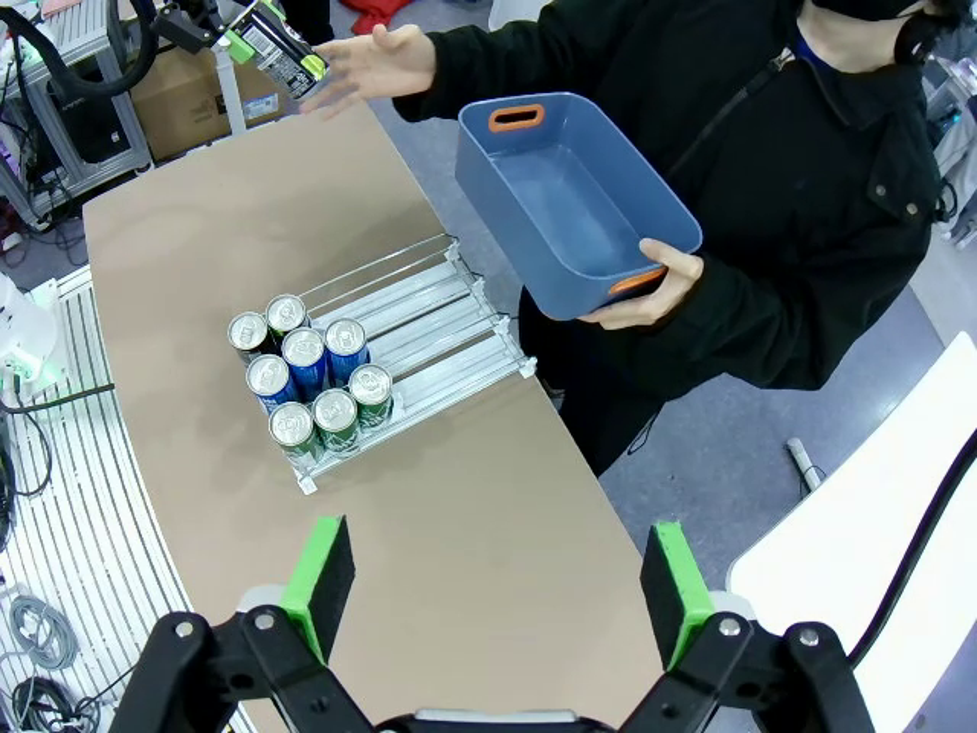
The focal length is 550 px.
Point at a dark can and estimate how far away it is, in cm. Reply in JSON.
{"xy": [347, 350], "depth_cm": 64.6}
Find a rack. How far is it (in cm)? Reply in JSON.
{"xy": [438, 336], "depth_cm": 82.3}
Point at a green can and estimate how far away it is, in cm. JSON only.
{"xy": [333, 408], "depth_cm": 61.6}
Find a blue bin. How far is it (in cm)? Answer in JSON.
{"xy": [568, 197], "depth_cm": 67.6}
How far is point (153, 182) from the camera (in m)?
0.84
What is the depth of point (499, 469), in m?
0.77
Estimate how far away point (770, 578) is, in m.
0.79
